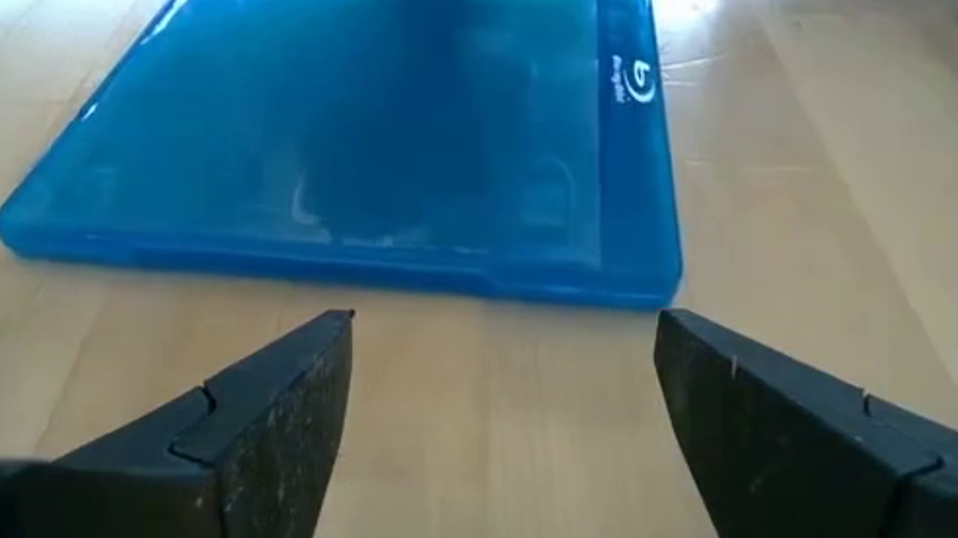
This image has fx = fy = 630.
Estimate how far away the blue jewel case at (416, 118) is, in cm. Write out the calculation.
Actual size: about 17.4 cm
Edges: (95, 91), (666, 139)
Size in the image = sqrt((666 - 95)^2 + (139 - 91)^2) = 573 px
Distance from the camera = focal length * actual size / size in the image = 630 * 17.4 / 573 = 19.1 cm
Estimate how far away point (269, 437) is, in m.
0.071
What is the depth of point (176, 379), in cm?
14.0
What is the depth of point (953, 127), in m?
0.171
